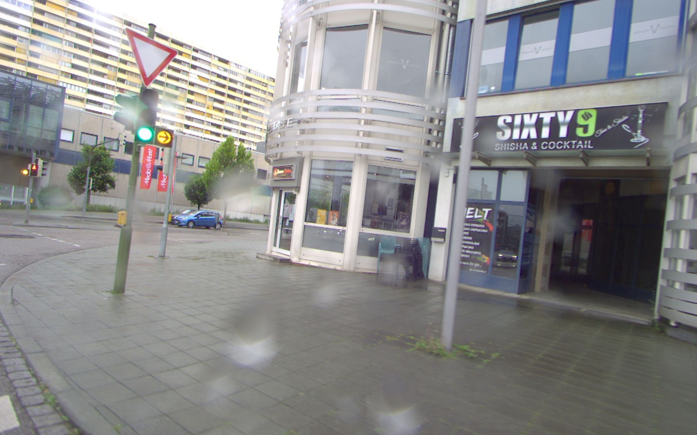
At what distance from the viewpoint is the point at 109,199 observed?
4908 centimetres

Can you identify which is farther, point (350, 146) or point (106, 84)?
point (350, 146)

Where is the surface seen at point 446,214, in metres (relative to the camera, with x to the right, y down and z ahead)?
(2.71, -0.09, 10.96)

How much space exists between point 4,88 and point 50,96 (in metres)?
3.45

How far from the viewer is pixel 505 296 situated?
9.39 metres

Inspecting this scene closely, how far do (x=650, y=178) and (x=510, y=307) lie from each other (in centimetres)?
526

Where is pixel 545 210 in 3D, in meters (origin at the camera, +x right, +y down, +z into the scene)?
(5.52, -0.18, 11.22)

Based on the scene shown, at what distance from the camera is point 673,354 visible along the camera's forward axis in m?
5.63

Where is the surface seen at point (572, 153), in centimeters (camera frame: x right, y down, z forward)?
(514, -142, 920)

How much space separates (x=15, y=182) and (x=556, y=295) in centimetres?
5320

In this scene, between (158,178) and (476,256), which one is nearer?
(476,256)

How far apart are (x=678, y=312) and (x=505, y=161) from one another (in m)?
4.73

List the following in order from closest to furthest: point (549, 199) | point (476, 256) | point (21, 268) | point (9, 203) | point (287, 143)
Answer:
1. point (21, 268)
2. point (476, 256)
3. point (549, 199)
4. point (287, 143)
5. point (9, 203)

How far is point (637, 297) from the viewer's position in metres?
12.0

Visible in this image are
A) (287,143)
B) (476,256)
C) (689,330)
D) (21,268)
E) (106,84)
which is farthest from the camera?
(287,143)

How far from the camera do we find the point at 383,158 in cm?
1172

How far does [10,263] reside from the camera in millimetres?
7722

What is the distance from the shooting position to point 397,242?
11.9 metres

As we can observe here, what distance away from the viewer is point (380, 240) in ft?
38.3

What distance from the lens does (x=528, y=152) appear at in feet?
29.4

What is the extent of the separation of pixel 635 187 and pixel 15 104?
158 ft

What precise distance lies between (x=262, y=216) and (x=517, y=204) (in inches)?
2247
